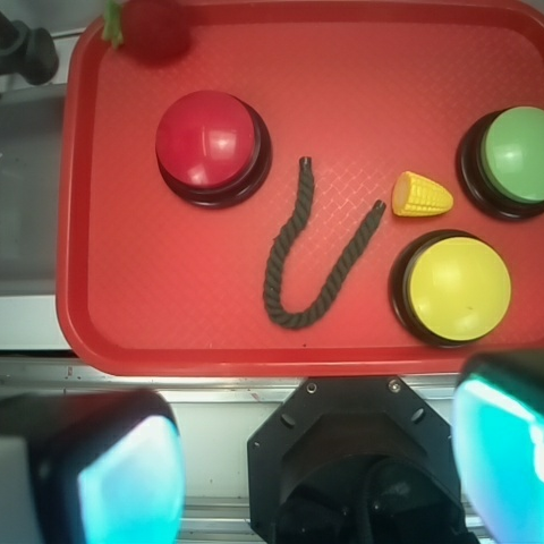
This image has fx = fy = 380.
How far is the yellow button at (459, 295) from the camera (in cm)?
26.2
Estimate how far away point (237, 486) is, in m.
0.276
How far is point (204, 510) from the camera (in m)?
0.273
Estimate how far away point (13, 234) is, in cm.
28.4
